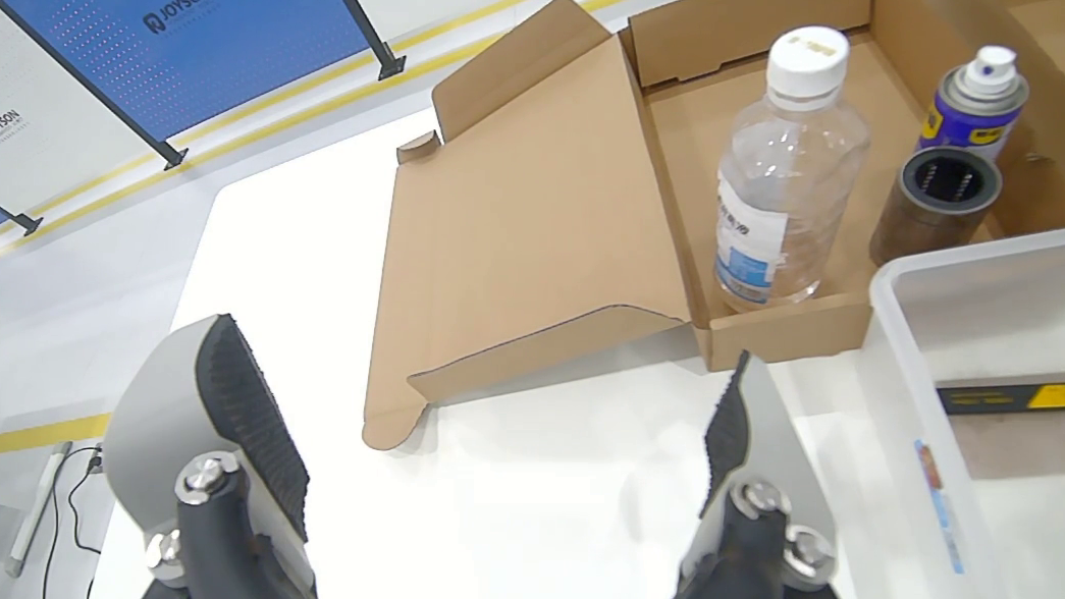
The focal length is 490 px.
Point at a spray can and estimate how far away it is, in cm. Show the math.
Position in the image: (978, 108)
Edge pixels: (963, 147), (998, 46)
Span in pixels = √((998 − 963)² + (147 − 46)²) = 107 px
True span ≈ 5.3 cm
Distance from the camera = focal length × true span / span in pixels = 490 × 5.3 / 107 = 24.3 cm
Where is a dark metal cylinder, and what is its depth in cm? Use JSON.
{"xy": [929, 211], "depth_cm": 25.9}
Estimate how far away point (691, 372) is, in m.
0.339
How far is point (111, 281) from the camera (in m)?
2.267
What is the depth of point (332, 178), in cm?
60.0
